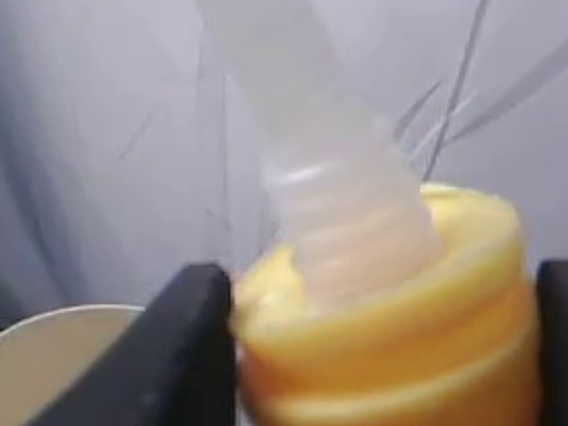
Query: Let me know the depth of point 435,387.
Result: That's 10.1 cm.
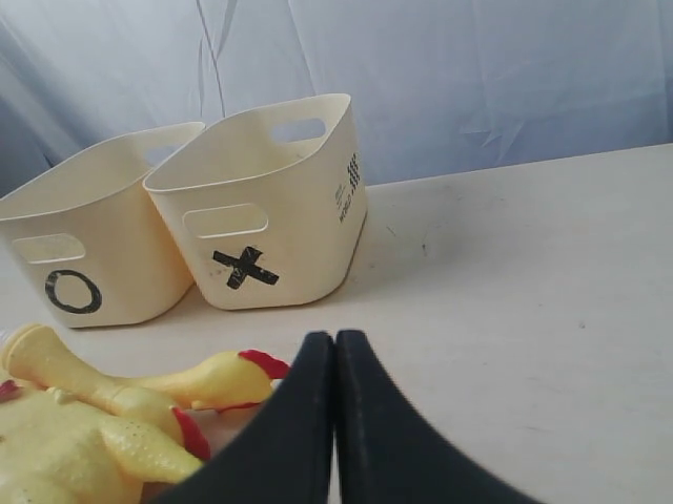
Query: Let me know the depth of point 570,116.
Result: That's 72.6 cm.
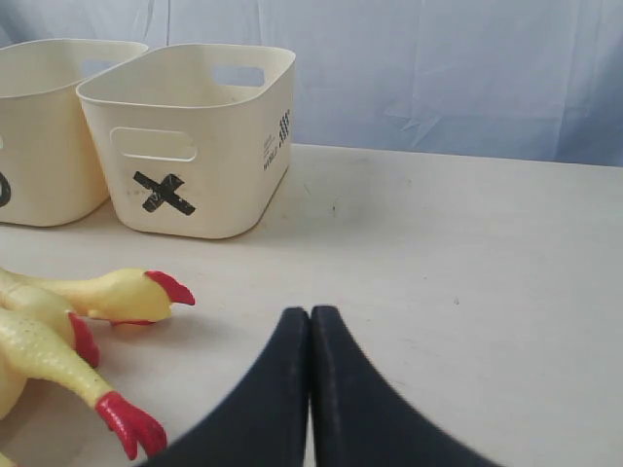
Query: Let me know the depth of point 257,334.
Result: That's 37.2 cm.
